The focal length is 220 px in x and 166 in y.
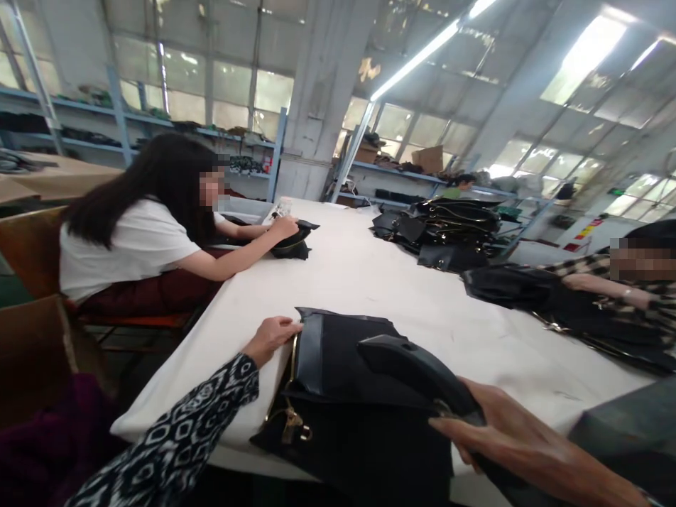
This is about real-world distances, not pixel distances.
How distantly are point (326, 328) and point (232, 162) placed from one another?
11.968 feet

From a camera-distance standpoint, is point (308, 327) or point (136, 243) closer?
point (308, 327)

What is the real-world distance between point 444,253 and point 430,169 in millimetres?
2864

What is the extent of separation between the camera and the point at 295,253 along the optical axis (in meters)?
0.79

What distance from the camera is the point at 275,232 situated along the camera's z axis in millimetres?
679

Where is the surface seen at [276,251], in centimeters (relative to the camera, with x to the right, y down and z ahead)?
(-22.3, -1.0, 76.7)

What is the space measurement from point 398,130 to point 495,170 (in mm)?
2233

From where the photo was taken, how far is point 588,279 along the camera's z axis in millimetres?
862

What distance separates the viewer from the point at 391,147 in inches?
132.74

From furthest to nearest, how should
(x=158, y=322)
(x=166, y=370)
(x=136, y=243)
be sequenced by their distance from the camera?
(x=158, y=322) → (x=136, y=243) → (x=166, y=370)

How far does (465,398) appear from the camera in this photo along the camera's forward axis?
22.6 centimetres

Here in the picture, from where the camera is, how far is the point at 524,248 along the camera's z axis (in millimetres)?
3454

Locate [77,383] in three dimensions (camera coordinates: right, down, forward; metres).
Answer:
(-0.504, 0.334, 0.365)

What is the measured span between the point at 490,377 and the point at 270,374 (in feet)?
1.34

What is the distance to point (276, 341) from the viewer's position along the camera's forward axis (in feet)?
1.07

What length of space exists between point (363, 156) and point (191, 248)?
3301 millimetres

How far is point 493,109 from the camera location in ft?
12.15

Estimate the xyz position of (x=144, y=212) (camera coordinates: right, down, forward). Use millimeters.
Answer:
(-498, -140, 522)

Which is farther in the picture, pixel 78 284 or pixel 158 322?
pixel 158 322

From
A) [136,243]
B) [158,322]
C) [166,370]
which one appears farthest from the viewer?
[158,322]

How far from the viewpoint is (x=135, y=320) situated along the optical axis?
0.74m

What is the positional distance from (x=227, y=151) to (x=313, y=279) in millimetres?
3536

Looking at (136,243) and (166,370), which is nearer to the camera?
(166,370)
